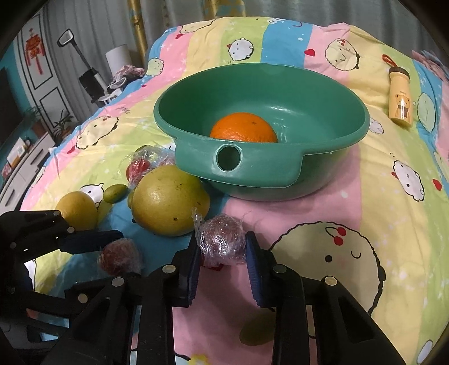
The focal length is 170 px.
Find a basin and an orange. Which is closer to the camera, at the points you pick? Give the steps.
Basin: at (331, 157), depth ≈ 8.9 cm
Orange: at (243, 130), depth ≈ 13.9 cm
Depths: 8.9 < 13.9
Closer to the camera: basin
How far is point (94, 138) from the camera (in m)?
0.298
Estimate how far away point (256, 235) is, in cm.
13.0
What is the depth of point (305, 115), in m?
0.208
